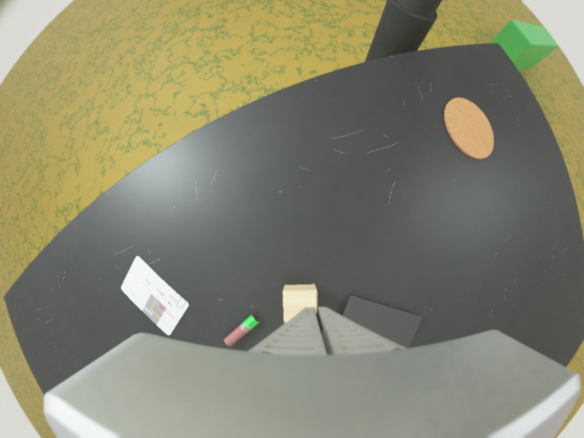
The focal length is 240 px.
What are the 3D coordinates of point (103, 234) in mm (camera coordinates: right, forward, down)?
(-244, 237, 19)

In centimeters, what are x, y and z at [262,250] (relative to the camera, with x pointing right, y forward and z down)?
(-2.9, 23.2, 3.1)

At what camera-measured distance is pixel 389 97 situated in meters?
0.242

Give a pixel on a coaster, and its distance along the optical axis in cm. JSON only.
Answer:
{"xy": [469, 128], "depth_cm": 23.3}

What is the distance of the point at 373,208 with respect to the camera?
0.232 m

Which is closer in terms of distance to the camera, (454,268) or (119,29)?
(454,268)

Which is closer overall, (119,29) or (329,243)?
(329,243)

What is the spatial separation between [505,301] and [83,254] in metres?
0.593

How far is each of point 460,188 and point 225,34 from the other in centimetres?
138.4

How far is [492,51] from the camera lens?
249 mm

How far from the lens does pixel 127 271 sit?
0.764 feet

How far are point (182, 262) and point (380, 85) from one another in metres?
0.308

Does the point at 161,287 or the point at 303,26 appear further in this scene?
the point at 303,26

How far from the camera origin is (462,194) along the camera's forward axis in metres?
0.231

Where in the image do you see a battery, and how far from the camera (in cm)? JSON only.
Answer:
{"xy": [241, 330], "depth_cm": 21.6}

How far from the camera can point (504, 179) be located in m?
0.231

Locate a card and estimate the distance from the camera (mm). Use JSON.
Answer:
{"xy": [153, 296], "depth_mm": 229}

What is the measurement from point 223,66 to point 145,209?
3.530 ft

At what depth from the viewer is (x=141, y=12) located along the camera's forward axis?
1.063 meters

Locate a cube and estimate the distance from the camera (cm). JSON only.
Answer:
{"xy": [297, 299], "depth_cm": 19.8}

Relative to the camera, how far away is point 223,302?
0.749 ft
